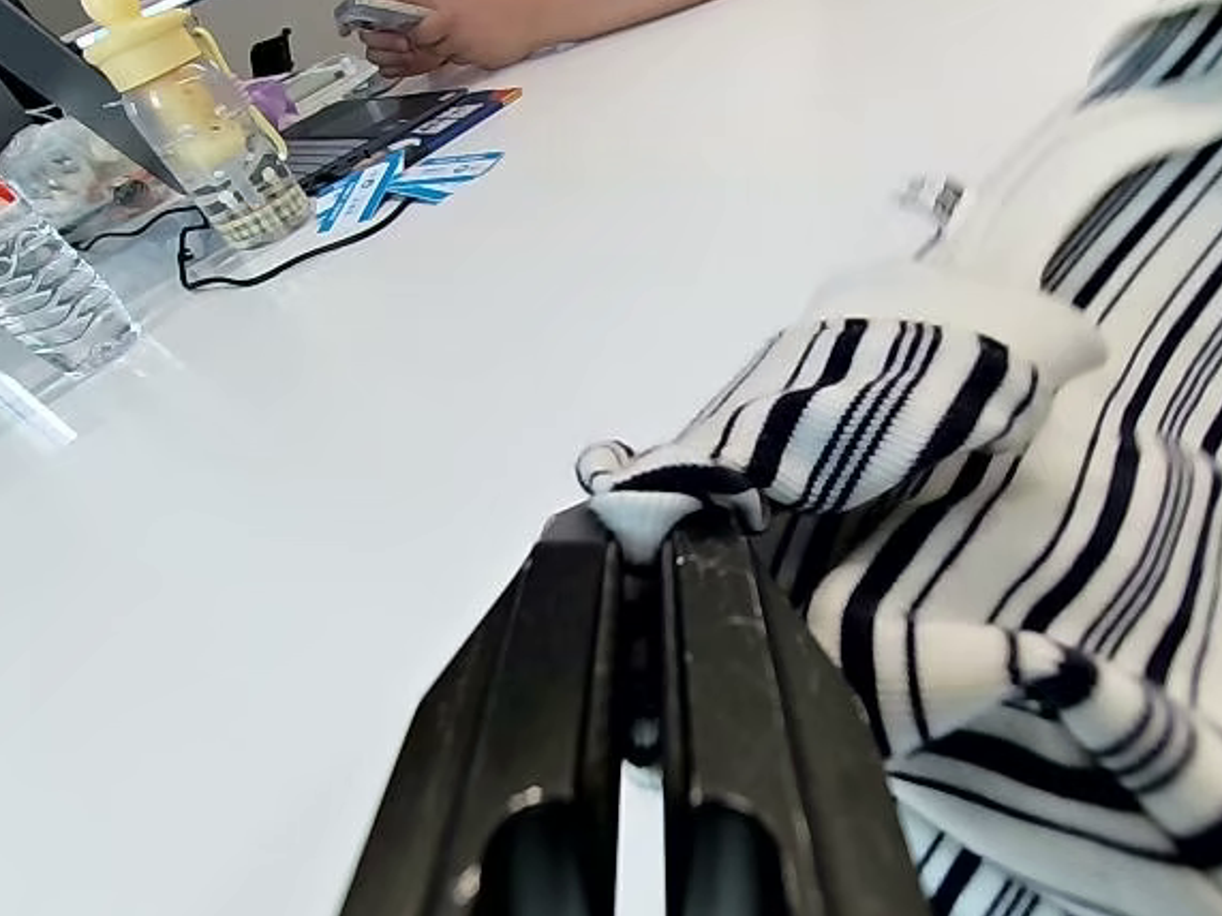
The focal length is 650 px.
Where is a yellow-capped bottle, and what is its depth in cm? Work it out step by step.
Pixel: (167, 69)
Endpoints: (145, 135), (230, 74)
Size in the image = sqrt((230 - 145)**2 + (135 - 74)**2) = 105 px
Actual size ~ 8.0 cm
Distance from the camera = focal length * actual size / size in the image = 650 * 8.0 / 105 = 49.5 cm
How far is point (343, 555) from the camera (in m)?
0.247
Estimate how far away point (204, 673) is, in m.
0.226
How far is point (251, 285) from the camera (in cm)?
50.5
